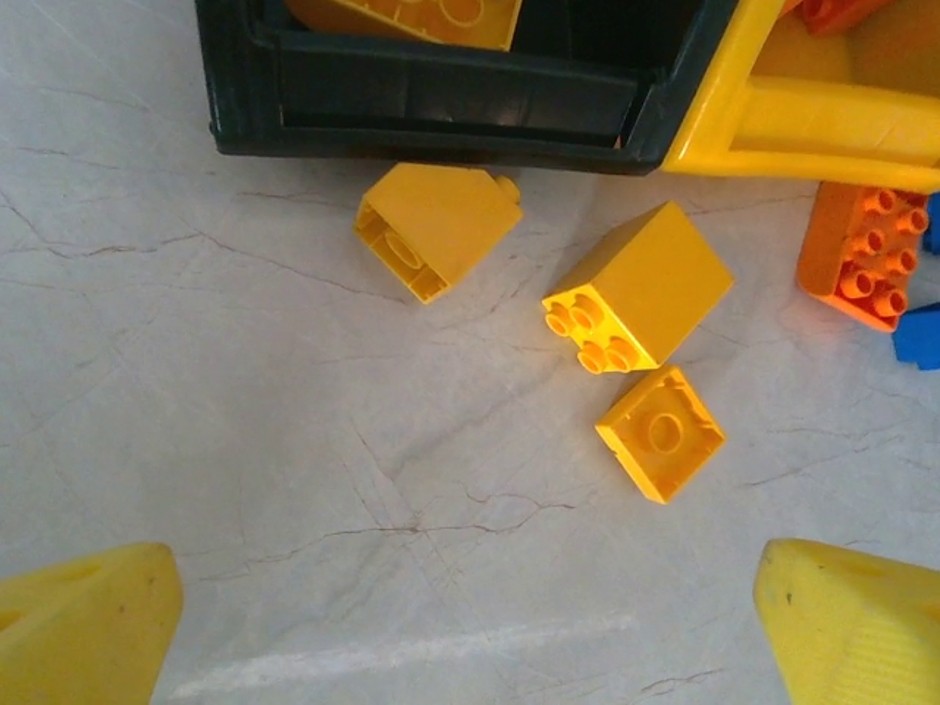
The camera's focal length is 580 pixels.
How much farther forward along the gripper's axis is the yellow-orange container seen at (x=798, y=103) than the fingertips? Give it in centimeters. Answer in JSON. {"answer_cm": 10.8}
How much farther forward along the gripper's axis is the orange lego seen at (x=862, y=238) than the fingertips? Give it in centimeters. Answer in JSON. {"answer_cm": 12.5}
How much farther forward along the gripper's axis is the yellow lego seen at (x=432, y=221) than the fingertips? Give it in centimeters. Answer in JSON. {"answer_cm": 7.6}
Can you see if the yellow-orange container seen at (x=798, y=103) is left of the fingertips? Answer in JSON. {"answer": false}
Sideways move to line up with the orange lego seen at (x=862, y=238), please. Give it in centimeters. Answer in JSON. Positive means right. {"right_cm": 13.8}
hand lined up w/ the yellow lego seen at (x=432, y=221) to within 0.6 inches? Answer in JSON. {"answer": false}
